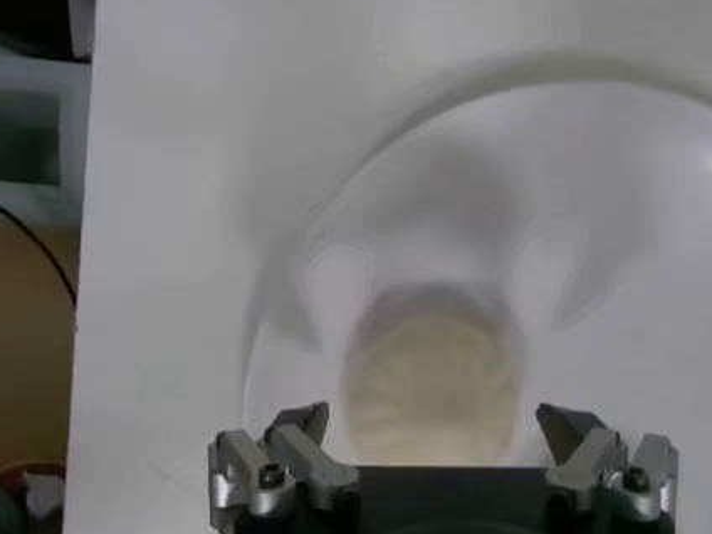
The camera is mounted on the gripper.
closer one? pixel 257,492 / the plate located at 672,309 Pixel 257,492.
How far is it from pixel 472,140 over to pixel 163,444? (in mm) 209 millimetres.
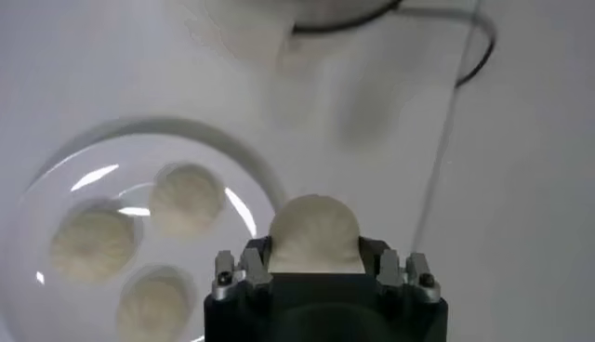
closer one? the white table located at 521,186 / pixel 112,152 Pixel 112,152.
How far is it from the white plate located at 56,171 over to the white table located at 521,186? (in mm) 670 millimetres.
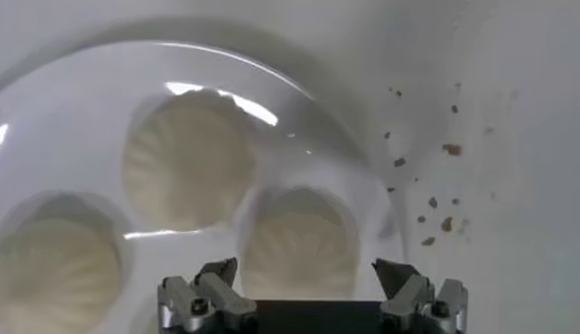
How far is it from the plate located at 63,87 over to pixel 514,135? (in mm) 318 millimetres.
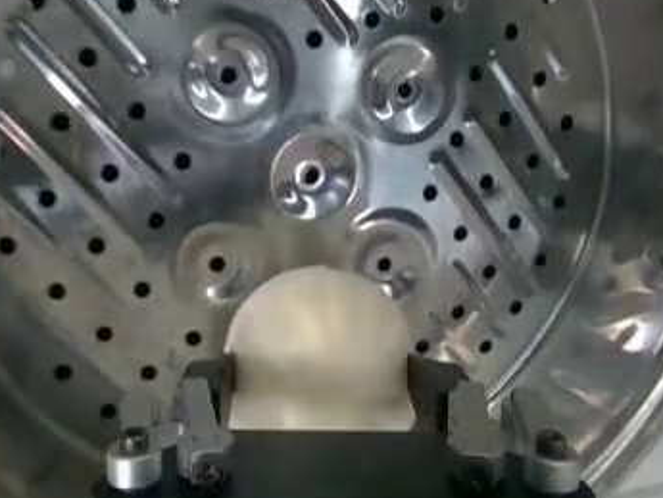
How far is it from pixel 441,4 over to pixel 343,181? (in mm) 81 millimetres.
